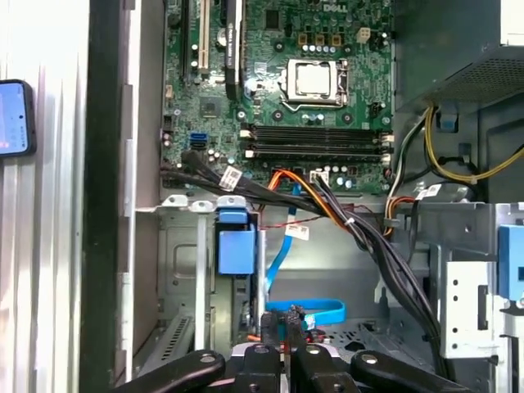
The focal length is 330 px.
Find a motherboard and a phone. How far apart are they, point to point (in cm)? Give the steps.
Motherboard: pixel (279, 83), depth ≈ 34.3 cm
Phone: pixel (17, 108), depth ≈ 32.9 cm
Gap in the image plane ≈ 27.1 cm
Depth gap = 34.3 - 32.9 = 1.4 cm
Total distance = √(gap in the image plane² + depth gap²) = √(27.1² + 1.4²) = 27.1 cm
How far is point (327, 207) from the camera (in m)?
0.290
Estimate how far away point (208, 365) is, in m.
0.105
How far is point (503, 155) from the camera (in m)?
0.331
